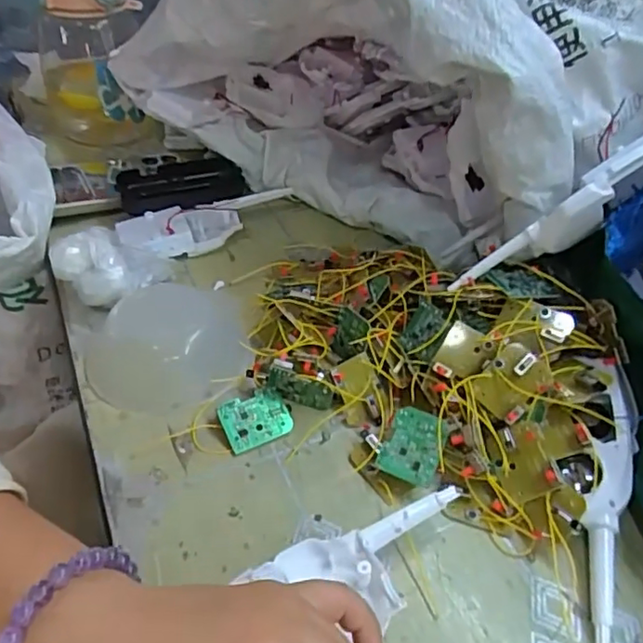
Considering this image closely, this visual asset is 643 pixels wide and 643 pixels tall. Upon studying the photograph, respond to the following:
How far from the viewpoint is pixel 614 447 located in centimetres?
33.5

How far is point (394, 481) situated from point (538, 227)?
180 mm

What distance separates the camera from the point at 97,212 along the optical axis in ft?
1.748

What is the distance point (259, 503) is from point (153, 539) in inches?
2.39

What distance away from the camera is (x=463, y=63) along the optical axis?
0.330 meters

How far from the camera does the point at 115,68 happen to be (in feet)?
1.828

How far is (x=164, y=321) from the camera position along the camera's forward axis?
40.2cm

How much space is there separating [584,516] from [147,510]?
0.242 metres

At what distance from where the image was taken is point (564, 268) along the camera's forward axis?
41.4cm

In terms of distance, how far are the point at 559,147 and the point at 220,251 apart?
282 mm

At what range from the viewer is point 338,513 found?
1.105 feet

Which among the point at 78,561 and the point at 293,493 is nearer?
the point at 78,561

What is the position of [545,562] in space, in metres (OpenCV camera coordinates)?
(0.124, 0.133, 0.323)

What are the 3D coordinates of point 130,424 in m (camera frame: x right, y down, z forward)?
(-0.121, 0.065, 0.372)

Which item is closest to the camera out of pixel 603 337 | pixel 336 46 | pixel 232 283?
pixel 603 337

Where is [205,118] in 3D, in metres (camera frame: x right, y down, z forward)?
(-0.110, -0.193, 0.557)

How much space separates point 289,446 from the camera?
0.368 m

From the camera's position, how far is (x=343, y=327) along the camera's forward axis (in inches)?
16.23

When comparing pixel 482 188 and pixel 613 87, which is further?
pixel 482 188

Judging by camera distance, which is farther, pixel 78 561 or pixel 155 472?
pixel 155 472

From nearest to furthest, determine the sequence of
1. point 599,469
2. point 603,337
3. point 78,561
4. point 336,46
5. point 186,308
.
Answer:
1. point 78,561
2. point 599,469
3. point 603,337
4. point 186,308
5. point 336,46

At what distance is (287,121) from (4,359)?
0.355 m

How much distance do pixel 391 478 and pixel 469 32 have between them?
0.856ft
